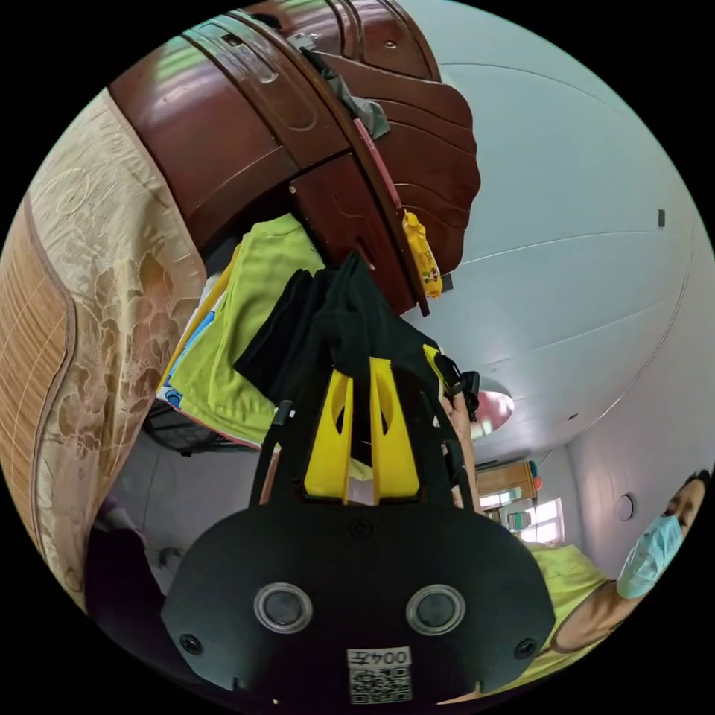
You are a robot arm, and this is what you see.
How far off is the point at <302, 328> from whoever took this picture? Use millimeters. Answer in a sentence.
The point at <302, 328> sits 305 mm from the camera.
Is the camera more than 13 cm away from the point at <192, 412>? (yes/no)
yes
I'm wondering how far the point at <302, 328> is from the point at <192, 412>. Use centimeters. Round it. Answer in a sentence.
From the point at <192, 412> to the point at <302, 328> it is 20 cm.
